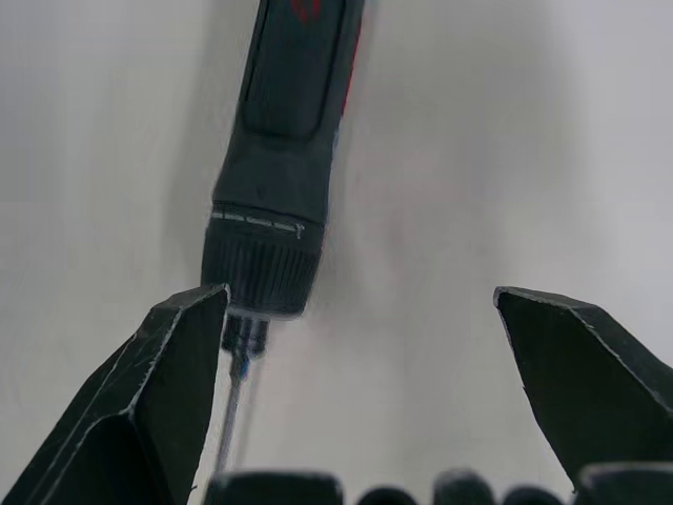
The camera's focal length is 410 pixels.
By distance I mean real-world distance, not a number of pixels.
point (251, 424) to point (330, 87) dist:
12 cm
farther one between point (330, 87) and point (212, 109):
Point (212, 109)
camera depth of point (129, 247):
15 cm
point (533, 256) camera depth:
14 cm
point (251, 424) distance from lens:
15 cm
